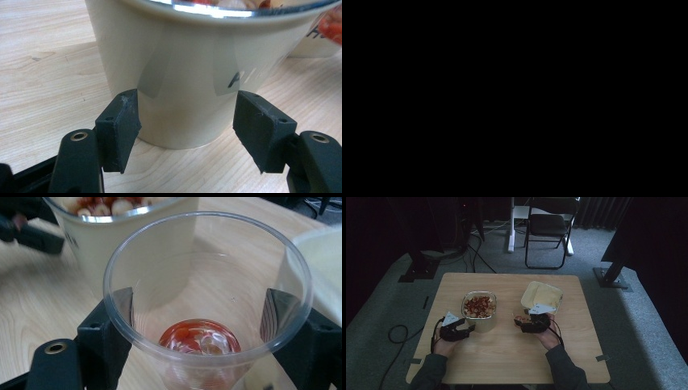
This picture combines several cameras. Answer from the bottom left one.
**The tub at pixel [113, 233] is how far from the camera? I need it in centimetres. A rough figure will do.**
18 centimetres

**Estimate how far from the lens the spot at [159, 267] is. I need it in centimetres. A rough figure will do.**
12 centimetres

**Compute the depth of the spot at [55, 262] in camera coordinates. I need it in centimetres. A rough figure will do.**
34 centimetres

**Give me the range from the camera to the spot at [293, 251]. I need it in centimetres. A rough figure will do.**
8 centimetres

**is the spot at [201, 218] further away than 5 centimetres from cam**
Yes

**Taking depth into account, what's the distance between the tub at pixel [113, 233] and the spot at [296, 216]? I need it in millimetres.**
373 millimetres

